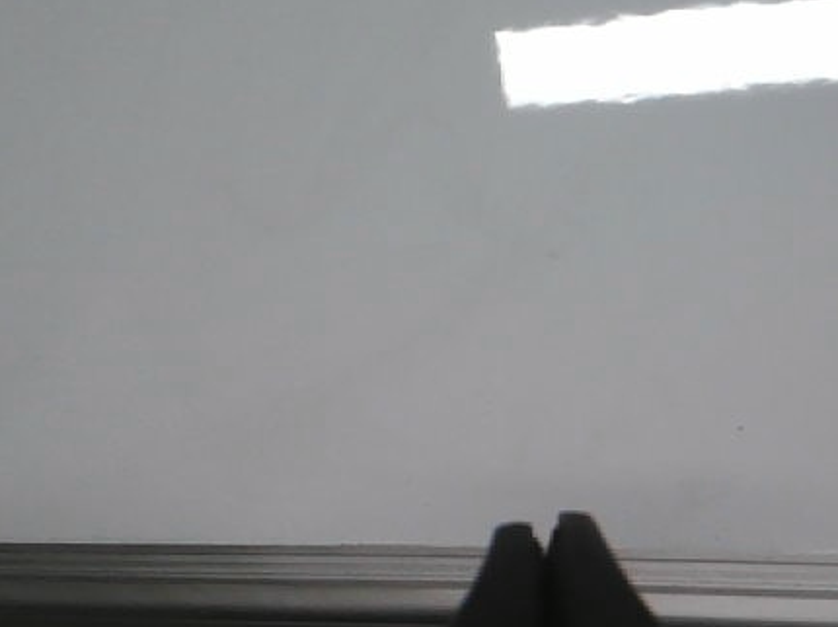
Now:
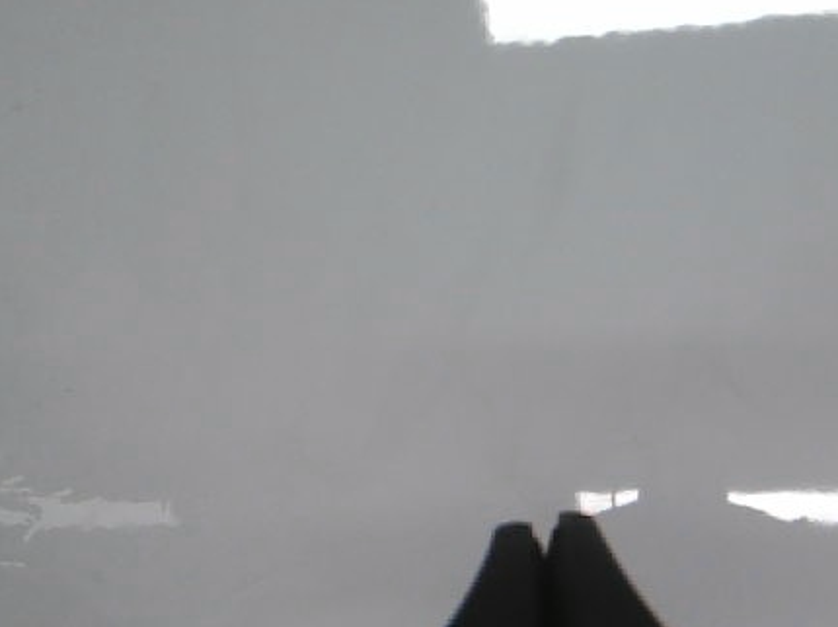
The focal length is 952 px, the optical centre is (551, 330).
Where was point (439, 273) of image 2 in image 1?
out of view
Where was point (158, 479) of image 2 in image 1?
[74, 227]
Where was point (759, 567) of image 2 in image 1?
[772, 297]
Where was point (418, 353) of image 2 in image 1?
[377, 77]
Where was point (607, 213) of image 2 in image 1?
out of view
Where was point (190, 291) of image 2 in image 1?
[125, 23]
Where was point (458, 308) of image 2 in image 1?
[425, 26]
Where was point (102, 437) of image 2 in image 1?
[15, 183]
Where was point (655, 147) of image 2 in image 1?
out of view
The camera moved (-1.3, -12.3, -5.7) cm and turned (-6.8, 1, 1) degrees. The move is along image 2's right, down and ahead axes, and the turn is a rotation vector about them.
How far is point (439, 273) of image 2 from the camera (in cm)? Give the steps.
In image 1: out of view, so can't triangulate
Depth ≈ 34.8 cm
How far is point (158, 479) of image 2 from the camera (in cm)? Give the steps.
In image 1: (74, 227)
Lens distortion: small
Without the rotation = (74, 227) rotated by (6.8, -1, -1) degrees = (40, 118)
Disparity in y = 118 − 479 = -361 px
Pixels from centre = 118 − 330 = -212 px
Depth = (focal length × move down − pixels from centre × move ahead) ÷ disparity = (952 × (-12.3) − (-212) × (-5.7)) ÷ (-361) = (-11709.6 − 1208.4) ÷ (-361) = -12918 ÷ (-361) = 35.8 cm
